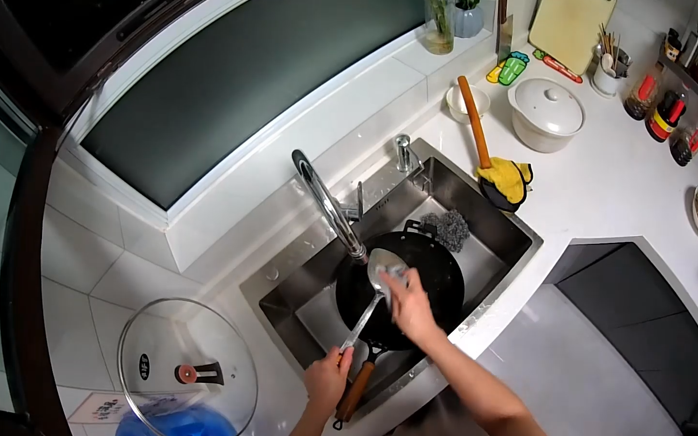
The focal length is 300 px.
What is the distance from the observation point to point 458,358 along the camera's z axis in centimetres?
42.0

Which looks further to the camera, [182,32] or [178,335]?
[178,335]

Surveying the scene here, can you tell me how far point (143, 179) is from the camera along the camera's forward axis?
54.6 centimetres

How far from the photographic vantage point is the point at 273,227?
0.698m

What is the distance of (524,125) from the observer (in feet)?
2.183

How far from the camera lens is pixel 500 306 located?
1.903 feet

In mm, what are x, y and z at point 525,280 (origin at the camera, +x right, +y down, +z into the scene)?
(396, 148, 579)

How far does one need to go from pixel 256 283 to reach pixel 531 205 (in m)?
0.718

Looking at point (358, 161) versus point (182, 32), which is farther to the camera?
point (358, 161)

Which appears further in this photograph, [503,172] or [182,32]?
[503,172]

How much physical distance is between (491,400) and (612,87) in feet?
3.561

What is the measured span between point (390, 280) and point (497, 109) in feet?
1.902

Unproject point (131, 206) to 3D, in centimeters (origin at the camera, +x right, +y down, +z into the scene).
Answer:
(-50.3, -1.7, 55.3)

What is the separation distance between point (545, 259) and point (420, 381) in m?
0.400

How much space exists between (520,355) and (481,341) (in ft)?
3.001

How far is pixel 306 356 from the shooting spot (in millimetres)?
696

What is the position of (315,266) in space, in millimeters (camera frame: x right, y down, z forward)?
(-98, 140, 857)

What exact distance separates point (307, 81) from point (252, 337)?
651 mm

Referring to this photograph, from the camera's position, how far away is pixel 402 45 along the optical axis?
0.760 metres

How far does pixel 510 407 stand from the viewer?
0.323 metres

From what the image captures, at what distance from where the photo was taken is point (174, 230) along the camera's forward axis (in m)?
0.674
